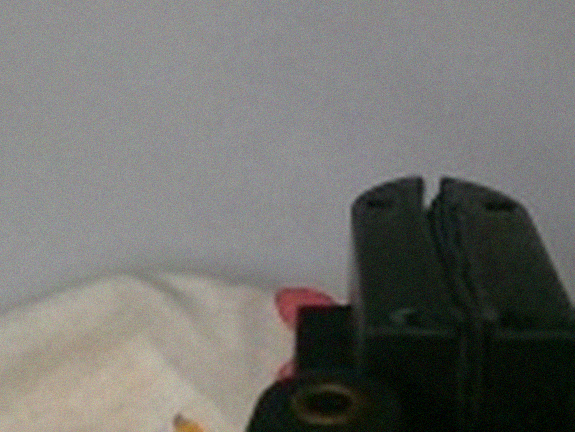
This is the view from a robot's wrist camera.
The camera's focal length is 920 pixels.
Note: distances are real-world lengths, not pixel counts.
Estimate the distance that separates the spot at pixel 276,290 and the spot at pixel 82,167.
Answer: 4.7 cm
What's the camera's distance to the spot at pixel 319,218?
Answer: 15.9 cm
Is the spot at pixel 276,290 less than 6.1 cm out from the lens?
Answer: no
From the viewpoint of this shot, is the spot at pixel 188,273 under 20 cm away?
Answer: yes
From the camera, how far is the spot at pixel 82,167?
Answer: 17.4 cm
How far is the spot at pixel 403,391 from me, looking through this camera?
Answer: 8.0 cm
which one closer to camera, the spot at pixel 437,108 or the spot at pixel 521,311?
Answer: the spot at pixel 521,311
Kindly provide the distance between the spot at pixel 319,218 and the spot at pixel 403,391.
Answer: 8.0 cm
